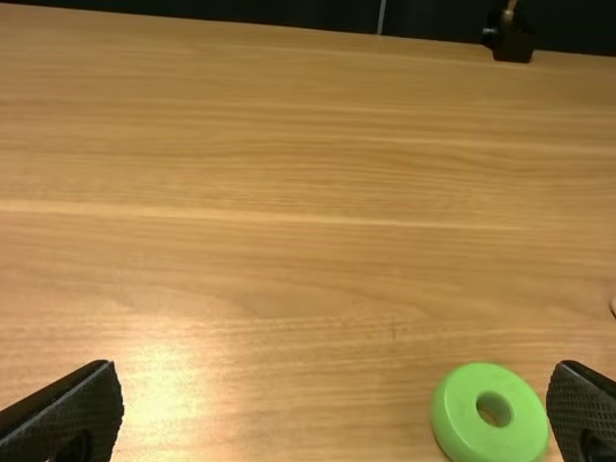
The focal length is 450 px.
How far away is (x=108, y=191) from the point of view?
1.039ft

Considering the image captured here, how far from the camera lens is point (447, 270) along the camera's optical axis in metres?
0.28

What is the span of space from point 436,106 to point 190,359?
1.117 ft

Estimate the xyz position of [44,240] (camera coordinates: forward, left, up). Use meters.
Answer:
(0.280, 0.161, -0.006)

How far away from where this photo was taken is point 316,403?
0.22 meters

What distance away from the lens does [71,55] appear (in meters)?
0.46

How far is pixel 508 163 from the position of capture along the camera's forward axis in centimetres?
38.0

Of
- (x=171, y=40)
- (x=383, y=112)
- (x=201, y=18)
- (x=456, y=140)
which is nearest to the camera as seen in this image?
(x=456, y=140)

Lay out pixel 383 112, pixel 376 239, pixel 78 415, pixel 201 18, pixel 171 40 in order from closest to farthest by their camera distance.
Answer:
pixel 78 415 < pixel 376 239 < pixel 383 112 < pixel 171 40 < pixel 201 18

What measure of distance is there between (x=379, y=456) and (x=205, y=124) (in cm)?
29.4

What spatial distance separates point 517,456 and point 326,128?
29.2 centimetres

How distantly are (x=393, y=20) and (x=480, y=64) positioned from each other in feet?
0.41

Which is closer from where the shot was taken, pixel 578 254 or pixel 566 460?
pixel 566 460

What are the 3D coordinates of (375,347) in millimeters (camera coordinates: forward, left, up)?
(241, -36, -63)

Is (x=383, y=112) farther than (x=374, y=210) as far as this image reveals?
Yes

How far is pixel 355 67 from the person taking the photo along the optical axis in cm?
49.4

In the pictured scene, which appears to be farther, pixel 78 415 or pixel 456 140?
pixel 456 140

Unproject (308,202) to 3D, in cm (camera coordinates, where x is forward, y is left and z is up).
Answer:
(32.3, -0.1, 2.0)

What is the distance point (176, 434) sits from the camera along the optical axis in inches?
7.95

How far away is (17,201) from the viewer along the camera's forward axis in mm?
303

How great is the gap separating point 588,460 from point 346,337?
18.0 centimetres

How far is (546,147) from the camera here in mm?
404

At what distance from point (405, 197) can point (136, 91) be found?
265 mm
